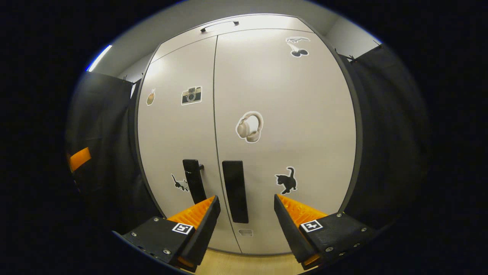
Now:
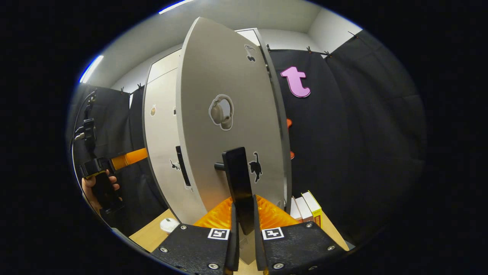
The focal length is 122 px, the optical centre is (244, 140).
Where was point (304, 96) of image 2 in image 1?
hidden
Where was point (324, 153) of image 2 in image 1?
hidden
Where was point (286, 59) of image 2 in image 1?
hidden
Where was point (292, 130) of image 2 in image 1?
hidden
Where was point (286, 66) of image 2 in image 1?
hidden
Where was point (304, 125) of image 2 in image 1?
hidden
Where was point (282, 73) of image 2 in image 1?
hidden
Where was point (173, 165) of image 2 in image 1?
[178, 188]
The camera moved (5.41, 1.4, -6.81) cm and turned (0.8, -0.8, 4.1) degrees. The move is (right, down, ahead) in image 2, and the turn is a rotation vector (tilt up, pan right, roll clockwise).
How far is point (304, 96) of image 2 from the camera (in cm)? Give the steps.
In image 1: hidden, so can't triangulate
Depth by eye ≈ 32.0 cm
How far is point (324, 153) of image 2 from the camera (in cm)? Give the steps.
In image 1: hidden, so can't triangulate
Depth by eye ≈ 32.8 cm
